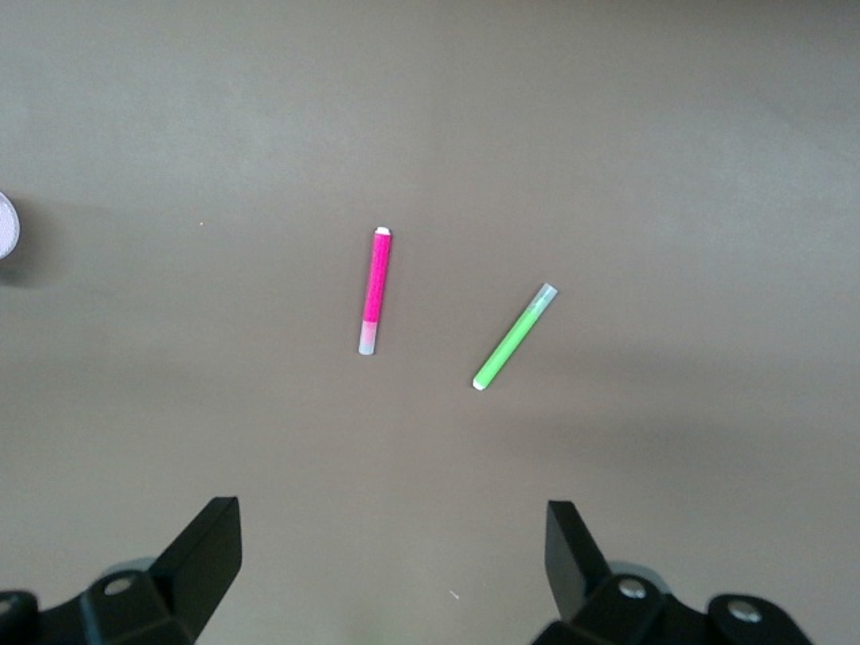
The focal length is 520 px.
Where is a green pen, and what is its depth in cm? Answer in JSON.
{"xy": [547, 292], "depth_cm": 53.4}
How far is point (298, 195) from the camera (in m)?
0.53
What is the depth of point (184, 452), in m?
0.59
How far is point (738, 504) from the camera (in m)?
0.59
